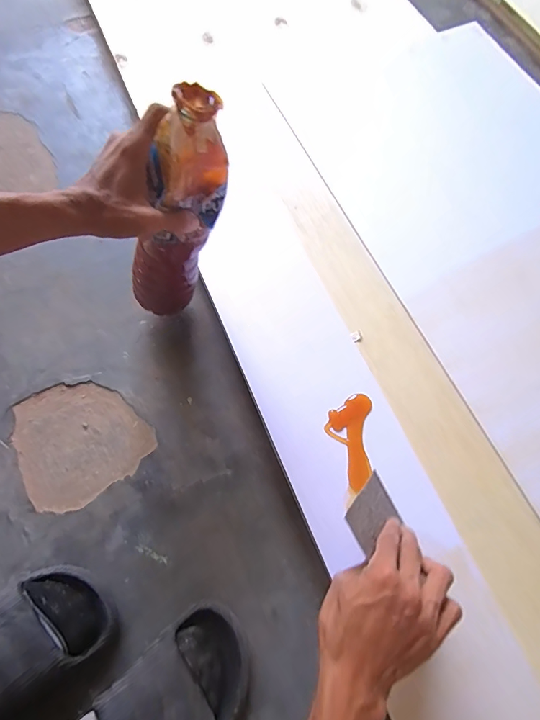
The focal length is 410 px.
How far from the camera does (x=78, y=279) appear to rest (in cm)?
67.0

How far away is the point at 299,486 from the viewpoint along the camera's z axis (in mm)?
503

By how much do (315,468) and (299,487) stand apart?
0.101 feet

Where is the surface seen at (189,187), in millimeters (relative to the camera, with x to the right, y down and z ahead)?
(-77, -165, 391)

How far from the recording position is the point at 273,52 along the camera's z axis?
0.84 metres

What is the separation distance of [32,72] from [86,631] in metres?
1.01

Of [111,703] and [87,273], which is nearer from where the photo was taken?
[111,703]

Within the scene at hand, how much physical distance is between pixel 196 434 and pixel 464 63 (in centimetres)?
91.1

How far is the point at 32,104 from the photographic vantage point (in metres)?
0.79

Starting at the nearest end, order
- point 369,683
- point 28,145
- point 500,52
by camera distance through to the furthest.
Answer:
point 369,683
point 28,145
point 500,52

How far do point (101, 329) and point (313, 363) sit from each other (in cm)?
32.2

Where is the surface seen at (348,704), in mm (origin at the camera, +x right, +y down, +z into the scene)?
(58, 258, 307)

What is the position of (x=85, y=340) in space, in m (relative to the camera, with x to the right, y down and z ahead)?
(-0.275, -0.028, 0.610)

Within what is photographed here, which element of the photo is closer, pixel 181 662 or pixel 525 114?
pixel 181 662

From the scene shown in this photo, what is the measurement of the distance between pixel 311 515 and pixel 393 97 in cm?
79.7

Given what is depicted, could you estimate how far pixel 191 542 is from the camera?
514 mm

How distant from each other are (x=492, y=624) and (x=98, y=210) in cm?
61.2

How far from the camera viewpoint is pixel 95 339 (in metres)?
0.61

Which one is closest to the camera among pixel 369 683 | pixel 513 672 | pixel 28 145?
pixel 369 683

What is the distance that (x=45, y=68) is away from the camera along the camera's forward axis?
855 mm

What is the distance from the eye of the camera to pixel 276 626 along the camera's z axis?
18.70 inches

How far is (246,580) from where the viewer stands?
499mm

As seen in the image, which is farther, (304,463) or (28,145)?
(28,145)
